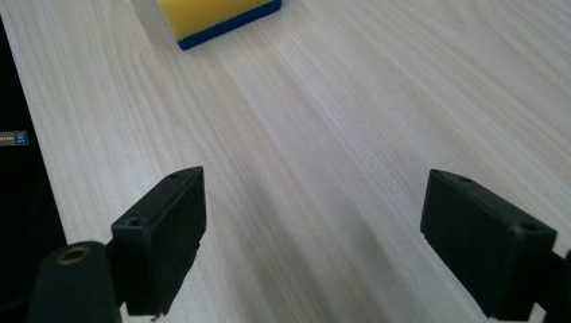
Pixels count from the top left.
Is there a sponge in this image? yes
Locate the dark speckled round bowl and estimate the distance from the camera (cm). not found
